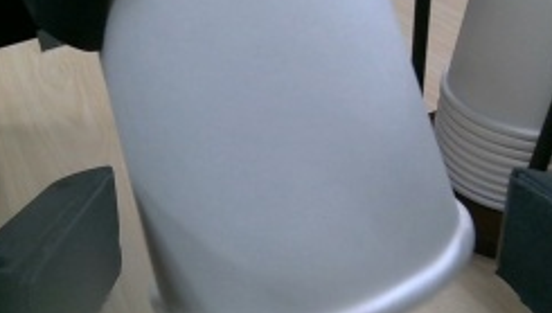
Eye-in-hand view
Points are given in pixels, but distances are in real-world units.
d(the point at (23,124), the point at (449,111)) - 10.6 in
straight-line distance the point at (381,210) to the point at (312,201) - 0.6 in
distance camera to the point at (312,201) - 3.5 in
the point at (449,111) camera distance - 8.5 in
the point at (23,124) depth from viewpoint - 12.8 in
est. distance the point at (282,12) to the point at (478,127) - 5.7 in
